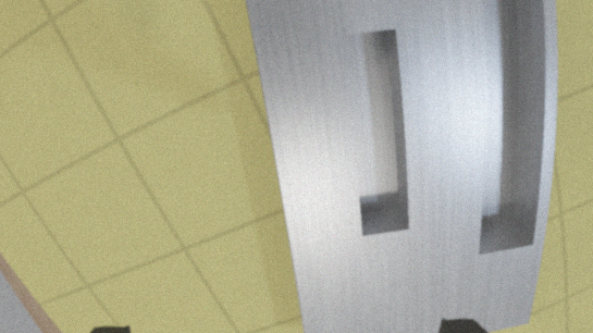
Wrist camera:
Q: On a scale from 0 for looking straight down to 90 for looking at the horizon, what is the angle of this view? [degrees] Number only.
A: 22
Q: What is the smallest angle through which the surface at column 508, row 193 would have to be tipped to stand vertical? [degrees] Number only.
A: 89
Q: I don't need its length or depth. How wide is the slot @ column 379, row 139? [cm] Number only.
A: 1.9
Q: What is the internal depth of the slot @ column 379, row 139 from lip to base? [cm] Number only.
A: 1.8
